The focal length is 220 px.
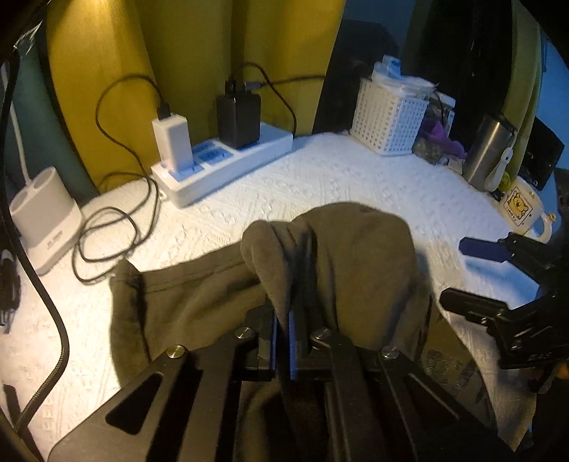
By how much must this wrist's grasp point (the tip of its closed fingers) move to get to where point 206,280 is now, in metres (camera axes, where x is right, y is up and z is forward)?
(-0.055, 0.002, 0.017)

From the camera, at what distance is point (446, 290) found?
111 millimetres

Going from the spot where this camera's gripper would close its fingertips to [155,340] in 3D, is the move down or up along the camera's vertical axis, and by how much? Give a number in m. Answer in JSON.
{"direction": "down", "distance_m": 0.037}

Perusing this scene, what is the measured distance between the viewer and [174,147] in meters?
0.186

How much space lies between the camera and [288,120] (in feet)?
0.976

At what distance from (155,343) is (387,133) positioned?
0.385 metres

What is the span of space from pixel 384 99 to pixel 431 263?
245mm

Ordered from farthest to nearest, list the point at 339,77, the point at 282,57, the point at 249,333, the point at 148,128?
the point at 339,77
the point at 282,57
the point at 148,128
the point at 249,333

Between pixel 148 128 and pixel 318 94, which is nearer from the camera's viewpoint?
pixel 148 128

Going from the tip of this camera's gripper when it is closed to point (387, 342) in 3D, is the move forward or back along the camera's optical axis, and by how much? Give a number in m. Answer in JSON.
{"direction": "back", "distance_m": 0.031}

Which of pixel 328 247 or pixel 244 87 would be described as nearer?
pixel 328 247

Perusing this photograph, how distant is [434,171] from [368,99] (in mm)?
178

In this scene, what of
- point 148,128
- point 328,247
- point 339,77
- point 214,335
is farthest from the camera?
point 339,77

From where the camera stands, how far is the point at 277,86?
0.244 m

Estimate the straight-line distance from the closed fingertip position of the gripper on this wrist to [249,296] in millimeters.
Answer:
25

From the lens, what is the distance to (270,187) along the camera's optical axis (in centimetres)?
24.1

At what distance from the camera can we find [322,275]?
134 millimetres

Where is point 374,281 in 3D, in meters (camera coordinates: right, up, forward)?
(0.054, -0.028, 0.120)

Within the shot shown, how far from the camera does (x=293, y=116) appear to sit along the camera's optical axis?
0.291 m

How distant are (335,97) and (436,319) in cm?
33.2

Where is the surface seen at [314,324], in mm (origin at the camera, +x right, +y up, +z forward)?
(12, -37, 83)

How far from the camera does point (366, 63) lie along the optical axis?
0.779 feet

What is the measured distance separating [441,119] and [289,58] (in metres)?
0.356

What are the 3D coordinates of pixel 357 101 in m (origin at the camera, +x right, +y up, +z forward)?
(0.126, 0.229, 0.307)

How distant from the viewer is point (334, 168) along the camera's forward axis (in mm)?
279

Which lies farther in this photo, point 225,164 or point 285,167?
point 285,167

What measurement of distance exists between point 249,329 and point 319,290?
6.3 centimetres
